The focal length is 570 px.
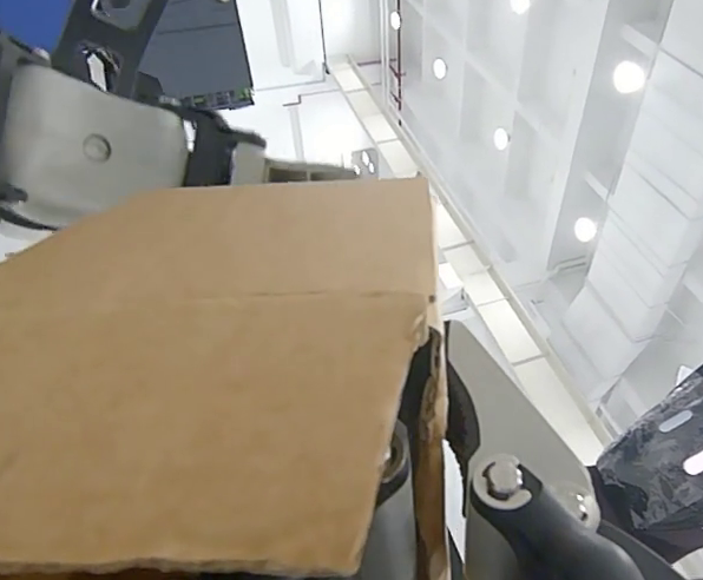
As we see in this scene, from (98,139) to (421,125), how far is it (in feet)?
24.535

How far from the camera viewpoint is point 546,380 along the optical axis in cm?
542.3

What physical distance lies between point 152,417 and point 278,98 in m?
7.693

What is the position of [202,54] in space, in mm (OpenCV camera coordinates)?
(-1240, -1970, 5057)

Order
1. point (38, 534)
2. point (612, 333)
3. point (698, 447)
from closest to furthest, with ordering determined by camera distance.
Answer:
1. point (38, 534)
2. point (698, 447)
3. point (612, 333)

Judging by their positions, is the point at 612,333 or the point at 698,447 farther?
the point at 612,333

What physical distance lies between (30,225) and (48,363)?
150mm

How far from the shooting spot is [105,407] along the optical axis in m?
0.067

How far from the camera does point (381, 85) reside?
7691mm

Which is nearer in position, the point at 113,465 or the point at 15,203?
the point at 113,465

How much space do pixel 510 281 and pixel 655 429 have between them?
576.4 centimetres

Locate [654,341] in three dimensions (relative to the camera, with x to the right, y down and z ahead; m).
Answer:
(2.577, 0.427, 4.491)

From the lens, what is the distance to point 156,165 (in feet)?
0.679

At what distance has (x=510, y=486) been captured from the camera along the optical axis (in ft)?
0.270

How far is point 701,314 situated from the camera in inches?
156.82

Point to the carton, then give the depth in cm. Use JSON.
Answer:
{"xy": [92, 404], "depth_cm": 6.8}

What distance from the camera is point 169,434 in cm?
6.4

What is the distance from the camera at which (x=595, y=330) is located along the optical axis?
488.0 cm
